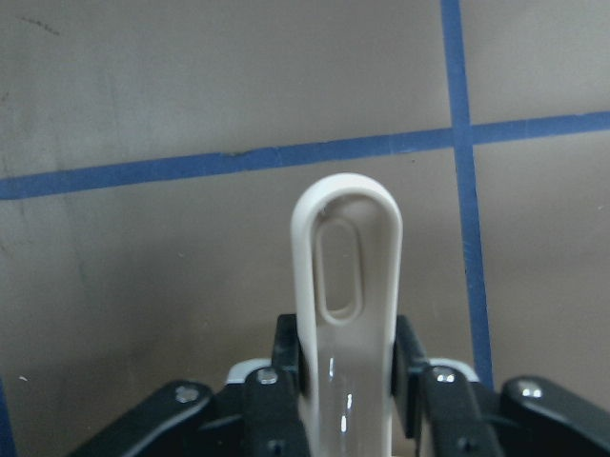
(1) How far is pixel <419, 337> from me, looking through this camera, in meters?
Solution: 0.227 meters
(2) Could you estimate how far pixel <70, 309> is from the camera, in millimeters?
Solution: 205 millimeters
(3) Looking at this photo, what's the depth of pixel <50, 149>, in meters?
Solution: 0.198 meters
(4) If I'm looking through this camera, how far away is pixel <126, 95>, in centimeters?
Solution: 20.1 centimeters
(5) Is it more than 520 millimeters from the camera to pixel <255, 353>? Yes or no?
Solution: no
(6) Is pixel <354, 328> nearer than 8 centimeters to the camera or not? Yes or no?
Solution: no
